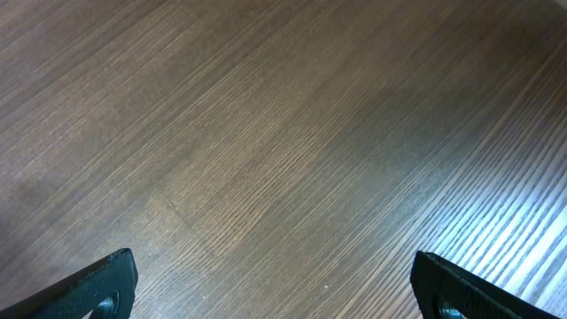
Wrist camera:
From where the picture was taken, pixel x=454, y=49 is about 33.7 centimetres away.
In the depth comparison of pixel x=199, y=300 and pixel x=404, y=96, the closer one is pixel x=199, y=300.
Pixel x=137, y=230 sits 29.0 centimetres from the camera.
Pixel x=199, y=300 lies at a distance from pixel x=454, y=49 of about 39.5 centimetres.
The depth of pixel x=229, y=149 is 30.8 centimetres.
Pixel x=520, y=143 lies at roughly 31.7 centimetres from the camera.
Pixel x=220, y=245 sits 29.0 centimetres from the camera.
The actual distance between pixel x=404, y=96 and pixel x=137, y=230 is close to 32.1 centimetres.
